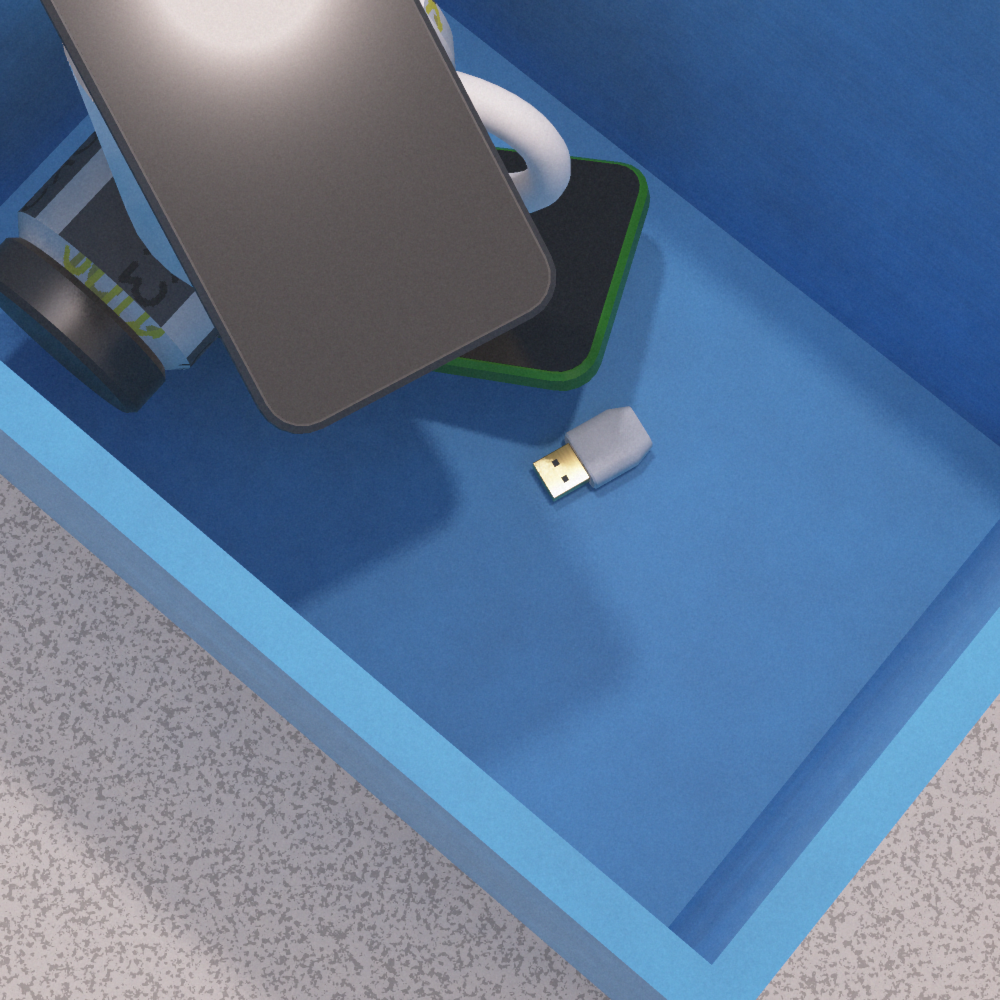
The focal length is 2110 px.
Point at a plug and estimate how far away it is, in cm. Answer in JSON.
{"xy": [594, 452], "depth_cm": 59.4}
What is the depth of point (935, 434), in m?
0.606
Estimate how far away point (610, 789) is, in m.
0.583
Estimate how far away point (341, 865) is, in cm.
58.2
